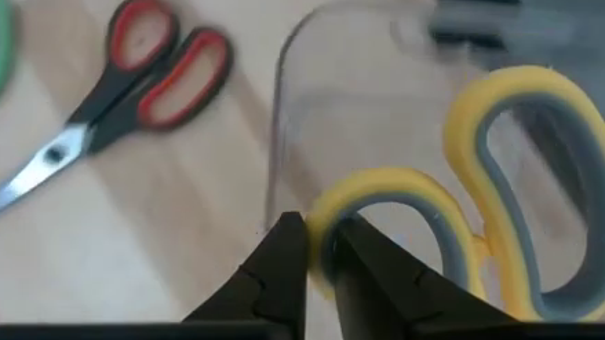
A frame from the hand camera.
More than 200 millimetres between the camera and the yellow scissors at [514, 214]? no
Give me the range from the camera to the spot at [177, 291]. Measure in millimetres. 255
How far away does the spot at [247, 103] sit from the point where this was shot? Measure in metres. 0.268
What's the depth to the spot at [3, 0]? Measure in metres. 0.254
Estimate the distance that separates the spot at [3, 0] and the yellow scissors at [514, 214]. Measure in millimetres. 295
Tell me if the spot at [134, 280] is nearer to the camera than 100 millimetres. no
